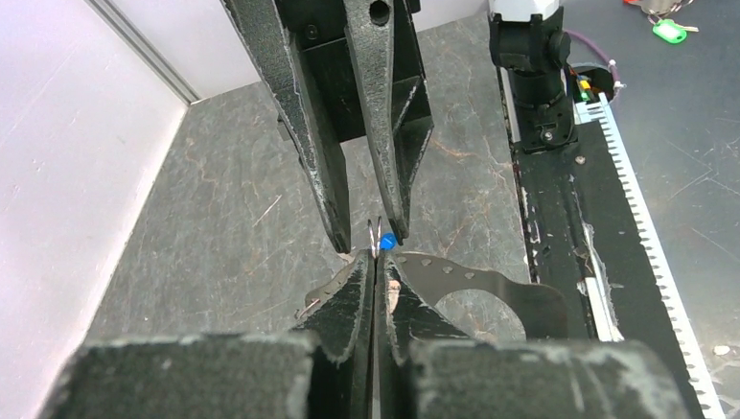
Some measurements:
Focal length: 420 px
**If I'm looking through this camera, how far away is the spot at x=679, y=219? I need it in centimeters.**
approx. 42.7 centimeters

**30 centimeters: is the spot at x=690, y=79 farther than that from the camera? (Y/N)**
Y

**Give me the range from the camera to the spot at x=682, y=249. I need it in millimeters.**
approx. 411 millimeters

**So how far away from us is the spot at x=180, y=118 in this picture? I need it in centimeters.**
approx. 98.1 centimeters

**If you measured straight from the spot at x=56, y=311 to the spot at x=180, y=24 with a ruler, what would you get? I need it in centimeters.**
approx. 59.4 centimeters

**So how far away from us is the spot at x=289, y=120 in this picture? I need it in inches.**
approx. 6.0 inches

